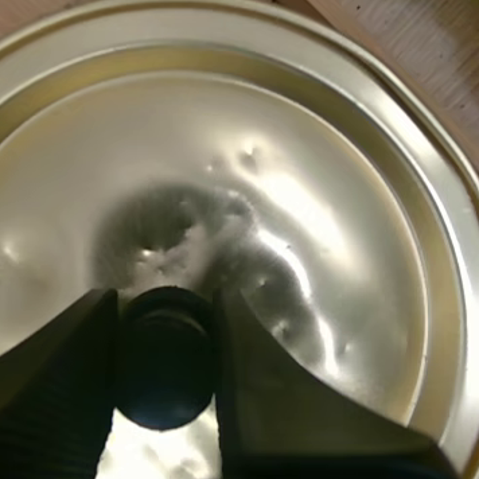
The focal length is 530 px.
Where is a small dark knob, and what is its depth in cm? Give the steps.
Location: (166, 359)
Endpoints: (166, 287), (166, 429)
Size in pixels = 429 − 287 = 142 px
True size ≈ 3.1 cm
Depth = focal length × true size ÷ size in pixels = 530 × 3.1 ÷ 142 = 11.6 cm
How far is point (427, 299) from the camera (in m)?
0.145
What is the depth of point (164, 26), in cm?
13.3
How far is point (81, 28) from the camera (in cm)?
13.1
